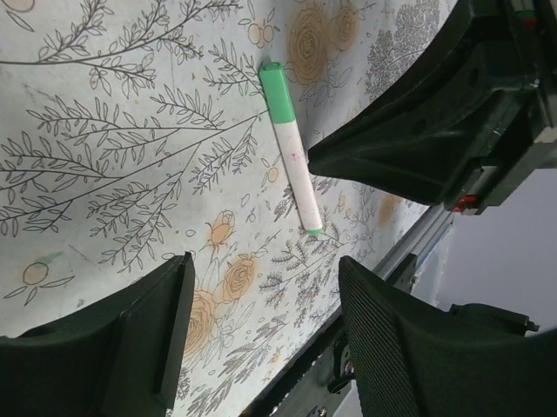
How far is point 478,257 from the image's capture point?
69.0 centimetres

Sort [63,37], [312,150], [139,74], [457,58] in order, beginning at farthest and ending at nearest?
[312,150] → [457,58] → [139,74] → [63,37]

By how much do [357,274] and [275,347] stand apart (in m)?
0.186

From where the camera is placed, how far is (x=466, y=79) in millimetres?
150

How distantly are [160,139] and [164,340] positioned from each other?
8.4 centimetres

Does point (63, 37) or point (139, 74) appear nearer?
point (63, 37)

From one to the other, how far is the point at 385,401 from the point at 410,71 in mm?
160

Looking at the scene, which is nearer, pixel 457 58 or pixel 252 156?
pixel 457 58

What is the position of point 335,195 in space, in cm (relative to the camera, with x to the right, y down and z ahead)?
(4.4, -1.0, 29.3)

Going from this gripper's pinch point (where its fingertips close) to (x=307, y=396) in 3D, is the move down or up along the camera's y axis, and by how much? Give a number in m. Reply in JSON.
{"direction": "down", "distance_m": 0.158}

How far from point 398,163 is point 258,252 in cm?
9.7

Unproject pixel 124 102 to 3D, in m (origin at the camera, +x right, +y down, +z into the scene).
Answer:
(-0.057, -0.039, 0.138)

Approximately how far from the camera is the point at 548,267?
0.623m

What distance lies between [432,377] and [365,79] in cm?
25.7

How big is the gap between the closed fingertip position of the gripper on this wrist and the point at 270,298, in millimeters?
115

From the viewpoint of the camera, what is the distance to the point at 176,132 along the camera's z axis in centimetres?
16.0

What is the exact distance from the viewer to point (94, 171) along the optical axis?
0.135 metres

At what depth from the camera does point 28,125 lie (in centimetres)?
11.5

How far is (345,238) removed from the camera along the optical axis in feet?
1.086

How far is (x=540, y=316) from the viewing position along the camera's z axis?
2.183 ft

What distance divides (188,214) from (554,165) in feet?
0.569

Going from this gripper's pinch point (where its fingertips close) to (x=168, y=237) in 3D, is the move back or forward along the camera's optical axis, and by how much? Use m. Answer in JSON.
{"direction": "forward", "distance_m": 0.022}

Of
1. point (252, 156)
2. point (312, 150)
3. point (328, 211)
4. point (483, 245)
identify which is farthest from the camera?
point (483, 245)

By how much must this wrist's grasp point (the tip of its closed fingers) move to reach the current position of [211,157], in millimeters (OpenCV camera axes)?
(-26, -45, 32)

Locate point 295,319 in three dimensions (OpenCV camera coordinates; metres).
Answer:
(0.013, 0.088, 0.295)

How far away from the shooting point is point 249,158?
0.663 ft

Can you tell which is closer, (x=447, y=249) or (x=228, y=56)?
(x=228, y=56)
